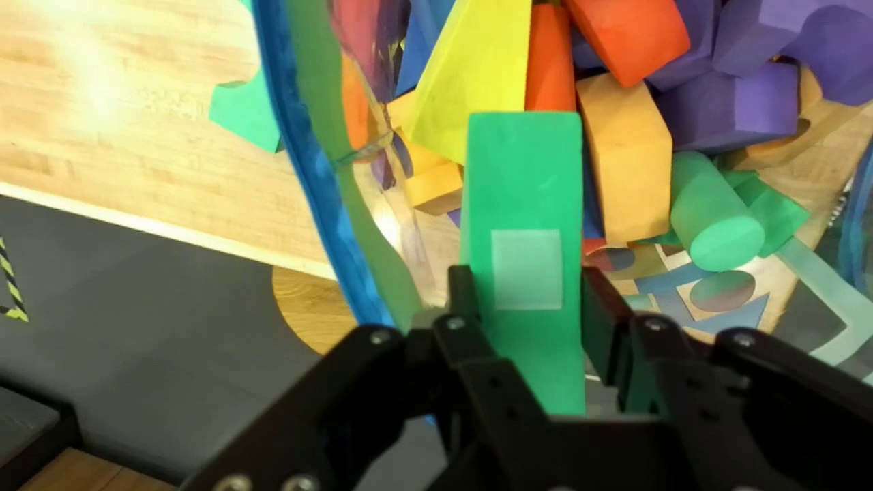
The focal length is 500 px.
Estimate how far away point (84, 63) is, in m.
0.534
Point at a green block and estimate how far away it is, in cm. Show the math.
Location: (522, 171)
Edges: (469, 264), (580, 263)
Span in the image = √((580 − 469)² + (264 − 263)²) = 111 px
True span ≈ 3.5 cm
Depth = focal length × true span / span in the image = 500 × 3.5 / 111 = 15.8 cm
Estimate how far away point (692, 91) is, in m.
0.287
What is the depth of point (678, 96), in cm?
29.9
